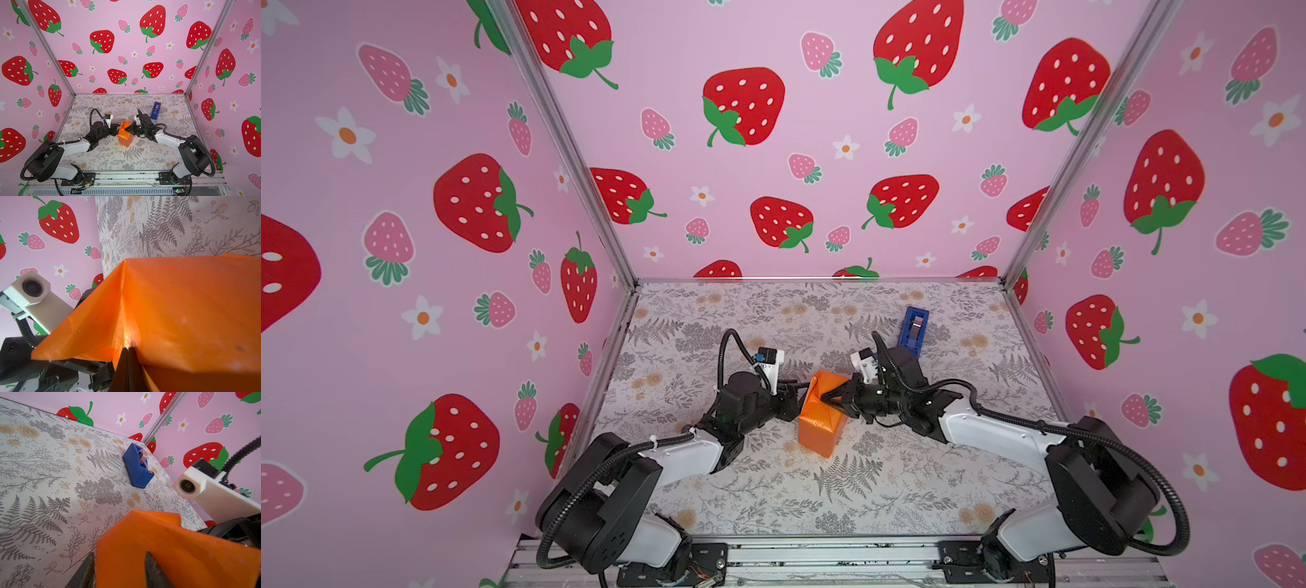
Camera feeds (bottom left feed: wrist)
For the blue tape dispenser seen at (137, 468), the width is 8 cm.
In the real world, the longest dimension of the blue tape dispenser seen at (137, 468) is about 17 cm.
In this image, the depth of the blue tape dispenser seen at (137, 468) is roughly 37 cm.
